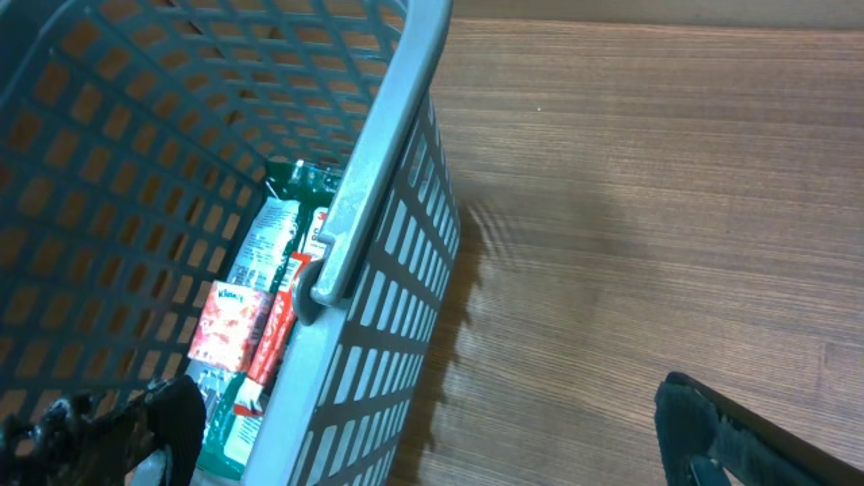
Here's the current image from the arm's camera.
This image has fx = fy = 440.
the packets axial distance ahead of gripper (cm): 24.5
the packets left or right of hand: left
